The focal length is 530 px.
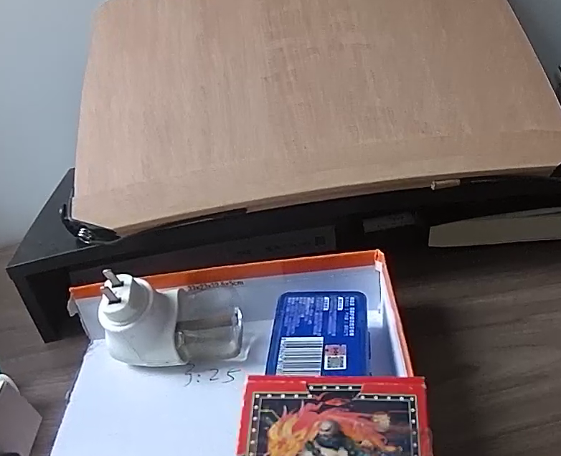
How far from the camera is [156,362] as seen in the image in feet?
1.09

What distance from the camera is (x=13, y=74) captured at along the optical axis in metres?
0.51

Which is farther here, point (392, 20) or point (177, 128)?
point (392, 20)

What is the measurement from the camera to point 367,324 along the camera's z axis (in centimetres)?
32.8

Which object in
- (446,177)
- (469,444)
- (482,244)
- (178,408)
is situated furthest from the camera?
(482,244)

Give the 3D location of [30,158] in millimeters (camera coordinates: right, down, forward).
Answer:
(-278, -89, 553)

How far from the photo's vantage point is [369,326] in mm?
326

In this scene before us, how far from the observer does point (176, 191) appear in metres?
0.36

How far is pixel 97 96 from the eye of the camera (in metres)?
0.43

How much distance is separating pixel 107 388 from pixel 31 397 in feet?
0.22

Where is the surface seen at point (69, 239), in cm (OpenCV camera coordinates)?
(-15.8, 0.2, 38.4)

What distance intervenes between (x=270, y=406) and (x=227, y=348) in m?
0.20

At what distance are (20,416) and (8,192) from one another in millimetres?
467

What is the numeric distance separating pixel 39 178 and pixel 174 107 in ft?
0.80

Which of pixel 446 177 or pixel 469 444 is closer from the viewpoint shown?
pixel 469 444

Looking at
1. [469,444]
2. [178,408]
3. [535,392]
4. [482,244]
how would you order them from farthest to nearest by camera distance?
1. [482,244]
2. [178,408]
3. [535,392]
4. [469,444]

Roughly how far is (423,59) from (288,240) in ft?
0.62

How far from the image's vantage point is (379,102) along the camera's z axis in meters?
0.40

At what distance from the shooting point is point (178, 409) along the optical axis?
0.31 m

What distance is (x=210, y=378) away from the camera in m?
0.33

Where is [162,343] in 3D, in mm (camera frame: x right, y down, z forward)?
(-75, 70, 327)

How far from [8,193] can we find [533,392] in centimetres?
56.5

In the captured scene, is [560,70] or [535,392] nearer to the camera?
[535,392]
